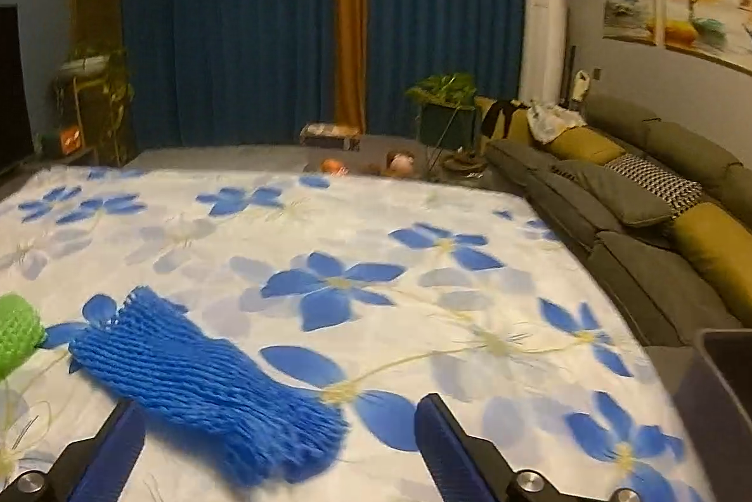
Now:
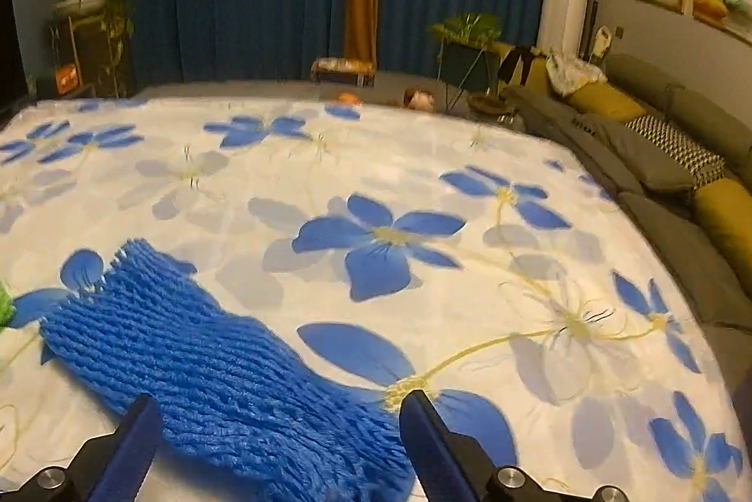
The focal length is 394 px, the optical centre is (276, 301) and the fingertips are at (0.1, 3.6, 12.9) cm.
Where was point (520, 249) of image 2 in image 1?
[451, 287]
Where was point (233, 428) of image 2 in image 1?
[207, 406]
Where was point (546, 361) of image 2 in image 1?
[463, 370]
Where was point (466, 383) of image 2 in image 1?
[388, 386]
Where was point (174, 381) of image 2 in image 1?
[168, 378]
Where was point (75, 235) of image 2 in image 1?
[93, 283]
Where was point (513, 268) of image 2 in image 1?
[441, 303]
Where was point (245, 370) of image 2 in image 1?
[217, 370]
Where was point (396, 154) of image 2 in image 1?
[354, 217]
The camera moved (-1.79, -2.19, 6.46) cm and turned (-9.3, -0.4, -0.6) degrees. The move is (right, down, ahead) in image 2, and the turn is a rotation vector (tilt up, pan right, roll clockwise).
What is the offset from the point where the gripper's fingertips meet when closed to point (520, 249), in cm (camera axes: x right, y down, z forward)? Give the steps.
In image 1: (451, 287)
Lens distortion: too large to triangulate
Depth ≈ 21.9 cm
Right of the camera ≈ 15.9 cm
Down from the camera ≈ -3.4 cm
From the fingertips = (right, down, depth) - fingertips = (15.9, -3.4, 21.9) - (0.1, 3.6, 12.9) = (15.8, -7.0, 9.0) cm
Is that point where the fingertips would close? no
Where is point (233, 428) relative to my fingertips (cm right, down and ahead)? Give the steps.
In image 1: (207, 406)
Lens distortion: small
Corrected for the turn = (207, 406) rotated by (9.3, 0.4, 0.6) degrees = (211, 339)
Disparity in y = 339 - 428 = -89 px
Pixels from centre = 339 - 301 = 38 px
Depth = (focal length * move down - pixels from centre * move ahead) / disparity = (394 * (-2.19) - 38 * 6.46) / (-89) = (-862.86 - 245.48) / (-89) = -1108.34 / (-89) = 12.5 cm
Right of the camera ≈ -1.4 cm
Down from the camera ≈ 4.2 cm
From the fingertips = (right, down, depth) - fingertips = (-1.4, 4.2, 12.5) - (0.1, 3.6, 12.9) = (-1.5, 0.6, -0.4) cm
Is that point where the fingertips would close? yes
